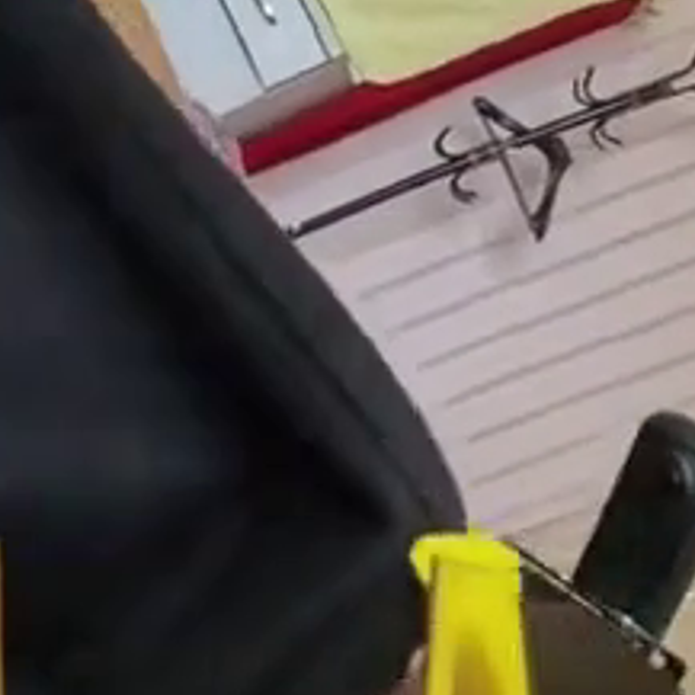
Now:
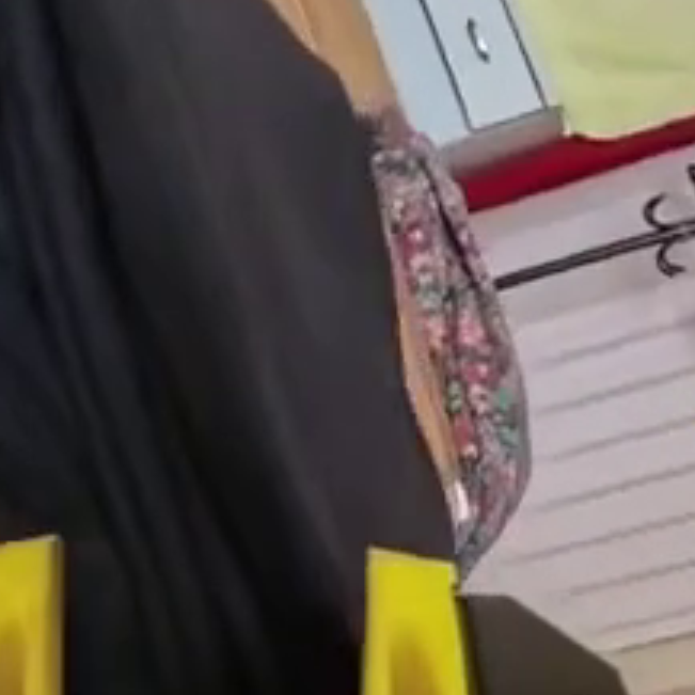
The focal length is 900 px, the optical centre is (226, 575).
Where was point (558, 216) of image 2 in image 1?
[353, 160]
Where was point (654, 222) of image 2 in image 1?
[444, 154]
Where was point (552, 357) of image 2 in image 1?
[361, 293]
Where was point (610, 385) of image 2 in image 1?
[417, 314]
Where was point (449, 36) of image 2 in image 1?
[236, 4]
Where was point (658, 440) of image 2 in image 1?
[473, 355]
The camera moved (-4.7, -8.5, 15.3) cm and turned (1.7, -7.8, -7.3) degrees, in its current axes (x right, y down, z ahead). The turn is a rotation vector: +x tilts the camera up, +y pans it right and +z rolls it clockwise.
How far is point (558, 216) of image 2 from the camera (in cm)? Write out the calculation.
Same point in image 1: (353, 160)
Lens distortion: too large to triangulate
Estimated depth ≈ 221.3 cm
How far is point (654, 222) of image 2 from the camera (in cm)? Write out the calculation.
Same point in image 1: (444, 154)
Lens distortion: too large to triangulate
Estimated depth ≈ 206.6 cm
